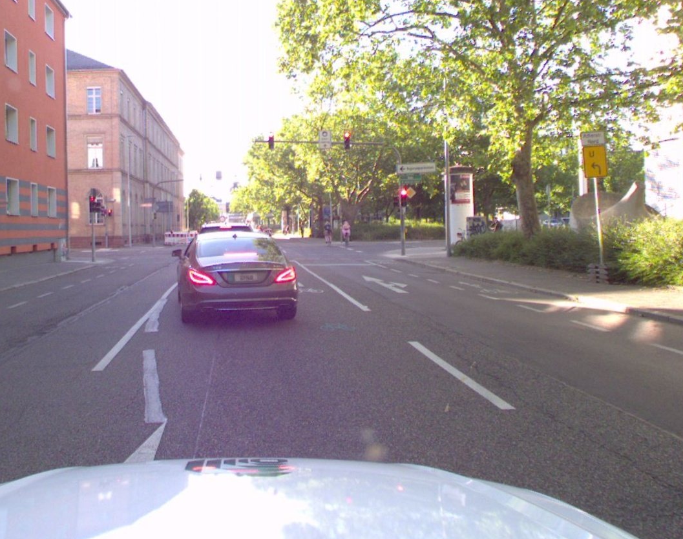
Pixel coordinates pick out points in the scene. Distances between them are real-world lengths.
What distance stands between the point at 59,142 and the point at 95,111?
19046 millimetres

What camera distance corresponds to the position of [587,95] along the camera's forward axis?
21613 millimetres

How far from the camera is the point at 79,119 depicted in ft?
146

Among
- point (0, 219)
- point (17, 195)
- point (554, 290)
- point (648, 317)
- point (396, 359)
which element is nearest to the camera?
point (396, 359)

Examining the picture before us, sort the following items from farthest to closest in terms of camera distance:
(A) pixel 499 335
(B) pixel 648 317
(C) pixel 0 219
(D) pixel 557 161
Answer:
(D) pixel 557 161, (C) pixel 0 219, (B) pixel 648 317, (A) pixel 499 335

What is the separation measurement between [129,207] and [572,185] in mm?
36409

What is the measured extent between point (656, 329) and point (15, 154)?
21.3 meters

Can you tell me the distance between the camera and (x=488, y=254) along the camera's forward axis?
23.5 m

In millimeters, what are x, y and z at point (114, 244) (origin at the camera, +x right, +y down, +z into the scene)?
(-17489, -1871, 45621)

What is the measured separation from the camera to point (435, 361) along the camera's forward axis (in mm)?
7328

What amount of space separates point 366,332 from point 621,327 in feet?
12.8

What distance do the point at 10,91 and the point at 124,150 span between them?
2696 cm

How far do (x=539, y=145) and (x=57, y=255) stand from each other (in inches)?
835

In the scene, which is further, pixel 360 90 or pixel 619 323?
pixel 360 90

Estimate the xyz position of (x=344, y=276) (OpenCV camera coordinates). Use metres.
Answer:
(-0.06, 0.18, 18.68)

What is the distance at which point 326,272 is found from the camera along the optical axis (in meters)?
20.0

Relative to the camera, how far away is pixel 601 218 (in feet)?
60.9

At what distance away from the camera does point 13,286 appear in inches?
635

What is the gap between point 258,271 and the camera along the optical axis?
9.30 meters

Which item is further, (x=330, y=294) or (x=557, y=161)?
(x=557, y=161)

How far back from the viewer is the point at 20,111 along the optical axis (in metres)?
22.4

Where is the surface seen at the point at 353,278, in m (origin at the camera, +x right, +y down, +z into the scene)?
(0.20, 0.21, 18.07)

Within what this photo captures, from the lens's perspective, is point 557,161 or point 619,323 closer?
point 619,323
